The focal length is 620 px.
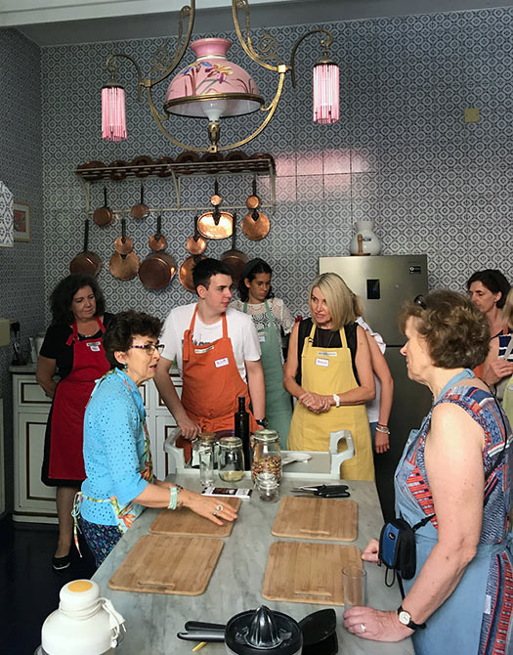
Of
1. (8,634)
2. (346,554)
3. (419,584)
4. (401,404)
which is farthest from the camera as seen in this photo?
(401,404)

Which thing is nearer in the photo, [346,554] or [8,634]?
[346,554]

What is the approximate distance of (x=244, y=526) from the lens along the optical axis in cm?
186

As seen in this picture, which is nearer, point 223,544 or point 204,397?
point 223,544

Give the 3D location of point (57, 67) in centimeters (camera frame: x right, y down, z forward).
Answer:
(-159, -207, 493)

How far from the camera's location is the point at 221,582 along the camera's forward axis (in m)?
1.53

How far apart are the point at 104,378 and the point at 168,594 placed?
2.53ft

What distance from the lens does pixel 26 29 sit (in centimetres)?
454

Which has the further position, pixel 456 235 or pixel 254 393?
pixel 456 235

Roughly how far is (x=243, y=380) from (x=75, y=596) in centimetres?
208

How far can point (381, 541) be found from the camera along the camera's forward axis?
1.53 metres

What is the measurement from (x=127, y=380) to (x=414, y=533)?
3.26ft

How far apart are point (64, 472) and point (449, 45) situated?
396 centimetres

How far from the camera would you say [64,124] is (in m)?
4.94

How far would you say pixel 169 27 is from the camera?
15.2ft

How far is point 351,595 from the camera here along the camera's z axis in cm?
139

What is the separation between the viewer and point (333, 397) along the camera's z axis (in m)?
2.96

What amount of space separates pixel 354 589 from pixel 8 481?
11.5 feet

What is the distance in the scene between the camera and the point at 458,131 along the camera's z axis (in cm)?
451

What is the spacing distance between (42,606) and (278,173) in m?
3.30

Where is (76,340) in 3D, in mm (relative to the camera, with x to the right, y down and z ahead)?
(-1031, 76, 3543)

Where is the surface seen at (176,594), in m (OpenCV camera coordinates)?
(-0.19, 0.63, 1.46)

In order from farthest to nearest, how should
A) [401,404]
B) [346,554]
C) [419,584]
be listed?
[401,404]
[346,554]
[419,584]
